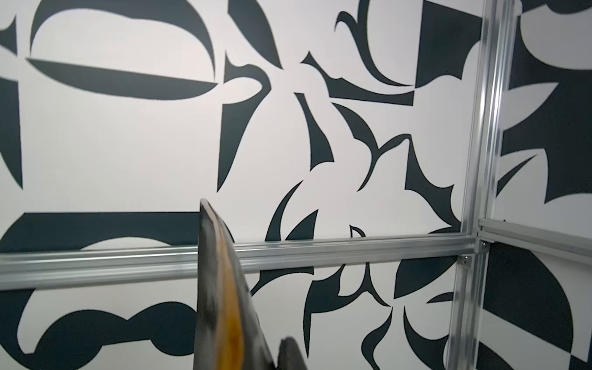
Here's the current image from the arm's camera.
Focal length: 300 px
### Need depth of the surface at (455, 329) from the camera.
617 mm

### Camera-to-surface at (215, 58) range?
382 mm

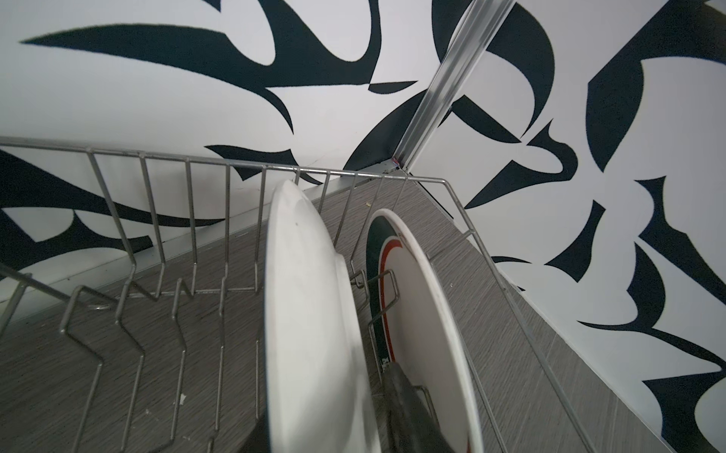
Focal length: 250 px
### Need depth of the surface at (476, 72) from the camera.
375 mm

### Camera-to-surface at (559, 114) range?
325 mm

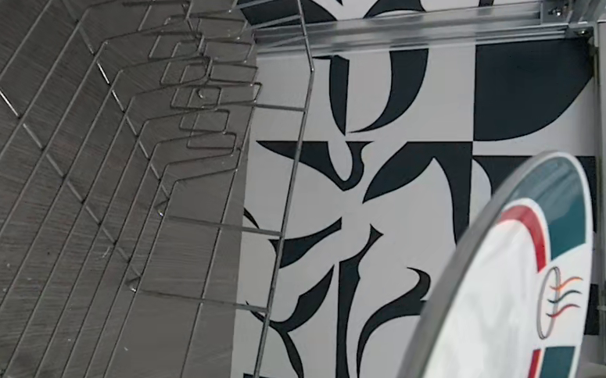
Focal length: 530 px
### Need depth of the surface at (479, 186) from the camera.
746 mm

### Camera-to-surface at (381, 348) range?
734 mm

